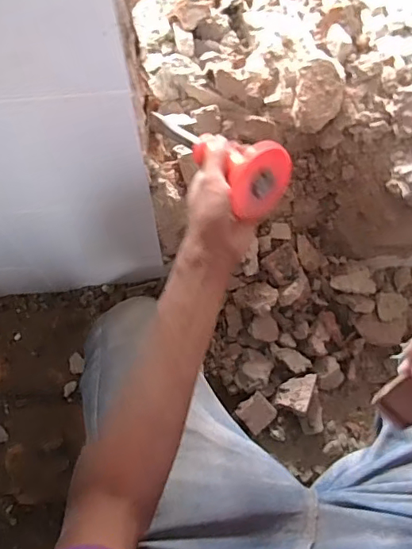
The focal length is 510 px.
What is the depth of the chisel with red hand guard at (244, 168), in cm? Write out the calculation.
Endpoints: (152, 111), (256, 221)
Physical size ≈ 16.4 cm
Apparent size = √((256 - 152)² + (221 - 111)²) = 151 px
Depth = focal length · physical size / apparent size = 510 · 16.4 / 151 = 55.4 cm
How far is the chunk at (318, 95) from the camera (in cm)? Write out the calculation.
Endpoints: (324, 57), (313, 134)
Physical size ≈ 10.9 cm
Apparent size = √((324 - 313)² + (134 - 57)²) = 78 px
Depth = focal length · physical size / apparent size = 510 · 10.9 / 78 = 71.3 cm
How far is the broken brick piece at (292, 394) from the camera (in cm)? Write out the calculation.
Endpoints: (276, 392), (317, 392)
Physical size ≈ 6.4 cm
Apparent size = 317 - 276 = 41 px
Depth = focal length · physical size / apparent size = 510 · 6.4 / 41 = 79.6 cm
